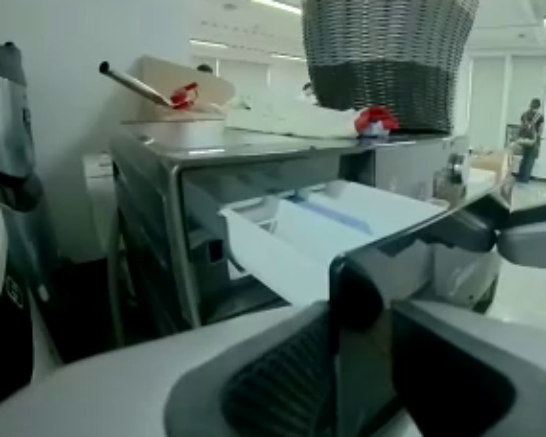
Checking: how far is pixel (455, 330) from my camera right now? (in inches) 3.0
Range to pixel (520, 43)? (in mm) 2633
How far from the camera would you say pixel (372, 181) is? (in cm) 30.2
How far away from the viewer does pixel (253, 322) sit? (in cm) 10.1
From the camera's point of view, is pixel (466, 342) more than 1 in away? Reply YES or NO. YES
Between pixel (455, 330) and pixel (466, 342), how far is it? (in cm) 0.8
